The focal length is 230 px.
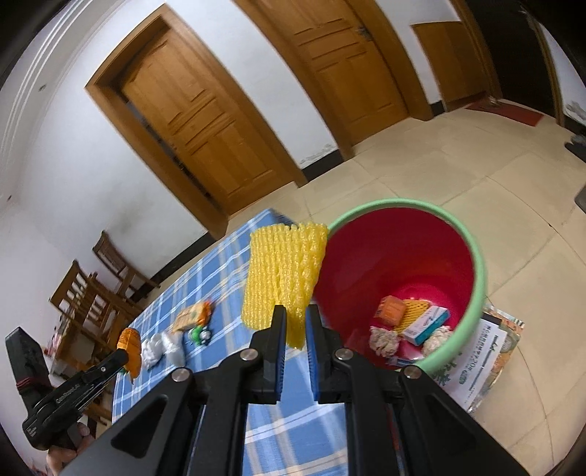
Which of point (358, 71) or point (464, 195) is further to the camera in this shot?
point (358, 71)

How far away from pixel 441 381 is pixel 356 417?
0.396 meters

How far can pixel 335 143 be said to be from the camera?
1609 millimetres

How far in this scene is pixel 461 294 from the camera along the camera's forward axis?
28.1cm

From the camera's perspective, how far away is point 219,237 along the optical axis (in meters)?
2.023

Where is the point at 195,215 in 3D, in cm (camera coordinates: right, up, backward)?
(-87.7, 34.6, -185.3)

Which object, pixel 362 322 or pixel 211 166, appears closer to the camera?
pixel 362 322

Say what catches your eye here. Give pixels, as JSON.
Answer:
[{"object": "yellow foam net", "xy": [284, 278]}, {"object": "printed paper", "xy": [483, 352]}]

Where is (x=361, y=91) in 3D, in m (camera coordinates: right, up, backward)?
(0.590, 1.424, -1.522)

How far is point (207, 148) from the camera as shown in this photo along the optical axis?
1753 millimetres

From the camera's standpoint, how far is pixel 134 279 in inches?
84.89

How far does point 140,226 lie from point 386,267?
2209 millimetres

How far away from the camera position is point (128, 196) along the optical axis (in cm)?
159.8

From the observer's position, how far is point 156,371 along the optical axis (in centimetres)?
31.2

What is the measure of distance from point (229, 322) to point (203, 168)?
6.536ft

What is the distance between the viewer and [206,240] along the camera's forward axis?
2020 mm

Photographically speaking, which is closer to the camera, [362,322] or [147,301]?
[362,322]

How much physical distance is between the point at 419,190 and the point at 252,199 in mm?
1517
